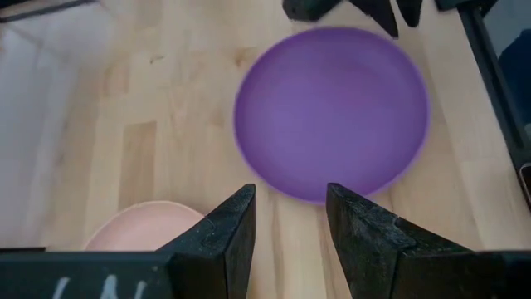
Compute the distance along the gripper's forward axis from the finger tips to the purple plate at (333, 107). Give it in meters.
0.20 m
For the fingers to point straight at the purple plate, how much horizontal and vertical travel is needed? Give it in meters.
0.06 m to the right, then 0.00 m up
